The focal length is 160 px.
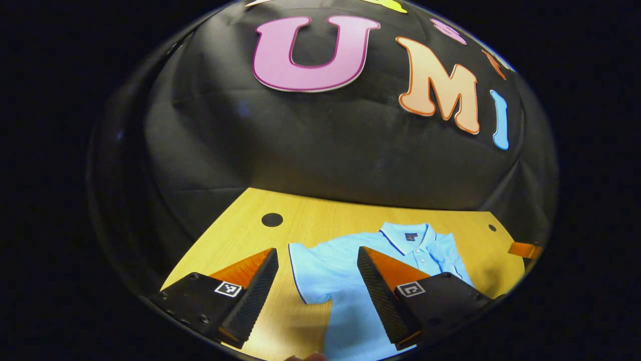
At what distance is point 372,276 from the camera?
0.320ft

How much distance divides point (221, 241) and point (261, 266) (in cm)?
23.4

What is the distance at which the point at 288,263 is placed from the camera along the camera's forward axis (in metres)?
0.247

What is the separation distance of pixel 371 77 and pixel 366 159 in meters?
0.229

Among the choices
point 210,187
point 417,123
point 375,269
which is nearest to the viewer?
point 375,269

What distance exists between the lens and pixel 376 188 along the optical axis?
42.7cm

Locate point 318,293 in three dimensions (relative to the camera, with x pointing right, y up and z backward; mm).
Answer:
(-3, -192, -193)

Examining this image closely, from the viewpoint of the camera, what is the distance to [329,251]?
0.286 meters

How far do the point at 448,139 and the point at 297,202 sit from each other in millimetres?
474

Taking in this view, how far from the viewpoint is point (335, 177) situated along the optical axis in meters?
0.421

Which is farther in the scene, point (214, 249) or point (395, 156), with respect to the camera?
point (395, 156)

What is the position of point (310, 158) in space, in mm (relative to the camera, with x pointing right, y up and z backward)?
(-25, 70, -396)

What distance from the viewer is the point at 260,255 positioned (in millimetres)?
117

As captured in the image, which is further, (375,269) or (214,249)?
(214,249)

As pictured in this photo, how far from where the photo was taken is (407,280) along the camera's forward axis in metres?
0.077

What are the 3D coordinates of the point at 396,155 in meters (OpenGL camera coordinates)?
(0.192, 0.080, -0.367)

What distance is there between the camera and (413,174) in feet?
1.281

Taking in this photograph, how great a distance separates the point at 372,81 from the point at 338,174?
0.277 metres

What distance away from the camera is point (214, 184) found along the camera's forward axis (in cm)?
45.3

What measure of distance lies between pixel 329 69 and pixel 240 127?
274 millimetres

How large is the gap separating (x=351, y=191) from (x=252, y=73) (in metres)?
0.448

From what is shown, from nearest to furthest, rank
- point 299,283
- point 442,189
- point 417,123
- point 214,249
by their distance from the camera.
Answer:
point 299,283, point 214,249, point 417,123, point 442,189

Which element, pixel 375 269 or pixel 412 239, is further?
pixel 412 239
